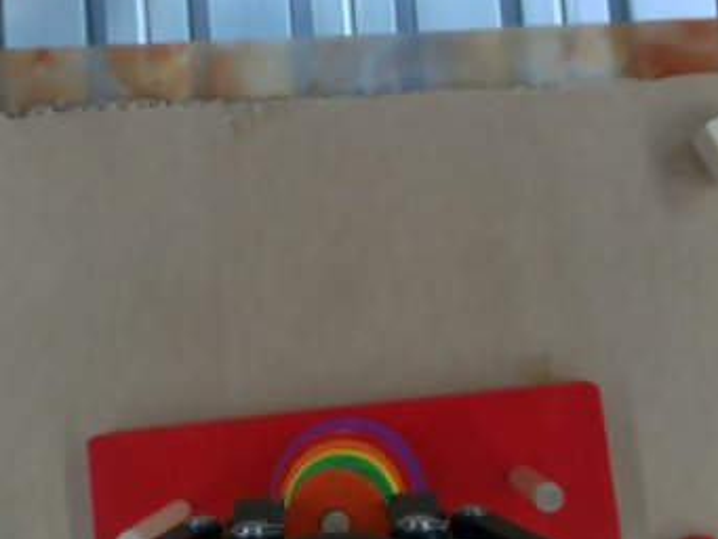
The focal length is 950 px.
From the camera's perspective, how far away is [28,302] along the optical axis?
0.352 m

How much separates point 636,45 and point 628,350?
11.4 cm

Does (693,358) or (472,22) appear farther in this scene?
(472,22)

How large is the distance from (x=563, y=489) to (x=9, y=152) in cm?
23.7

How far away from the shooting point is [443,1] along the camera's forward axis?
0.366 metres

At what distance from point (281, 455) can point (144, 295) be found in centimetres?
8.1

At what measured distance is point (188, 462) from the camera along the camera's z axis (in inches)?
13.04

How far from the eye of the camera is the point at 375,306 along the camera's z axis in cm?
34.8

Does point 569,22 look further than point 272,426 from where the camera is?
Yes

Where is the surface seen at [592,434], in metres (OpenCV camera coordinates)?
(0.080, 0.057, 0.329)

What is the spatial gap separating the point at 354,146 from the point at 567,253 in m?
0.088

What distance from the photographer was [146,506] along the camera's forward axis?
0.330 m

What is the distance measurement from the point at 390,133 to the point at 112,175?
0.106m

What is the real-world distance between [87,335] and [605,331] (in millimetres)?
189

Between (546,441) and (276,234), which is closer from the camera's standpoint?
(546,441)

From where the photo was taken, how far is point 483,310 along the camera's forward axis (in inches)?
13.65

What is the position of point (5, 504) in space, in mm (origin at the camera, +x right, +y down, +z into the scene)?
(-129, 85, 345)

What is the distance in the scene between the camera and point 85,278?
0.353 m

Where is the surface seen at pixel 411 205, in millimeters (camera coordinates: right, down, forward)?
(19, -24, 352)

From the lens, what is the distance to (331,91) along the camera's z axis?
36.1 centimetres

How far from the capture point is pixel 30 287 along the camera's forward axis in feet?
1.158
